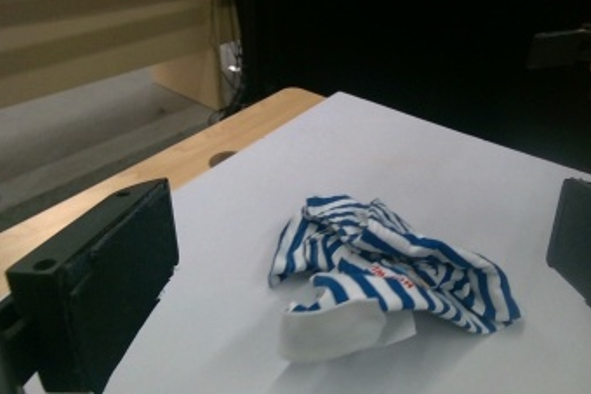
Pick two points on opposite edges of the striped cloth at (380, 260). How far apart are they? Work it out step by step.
Physical size ≈ 18.3 cm
Opposite edges: (277, 250), (502, 273)
Size in the image = √((502 − 277)² + (273 − 250)²) = 226 px
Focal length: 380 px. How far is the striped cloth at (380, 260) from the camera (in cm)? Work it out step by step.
Depth = focal length × physical size / size in the image = 380 × 18.3 / 226 = 30.8 cm
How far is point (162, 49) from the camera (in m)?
1.585
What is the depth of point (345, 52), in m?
1.171
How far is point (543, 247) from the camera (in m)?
0.381
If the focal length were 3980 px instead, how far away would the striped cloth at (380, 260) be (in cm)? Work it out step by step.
Depth = focal length × physical size / size in the image = 3980 × 18.3 / 226 = 322.3 cm
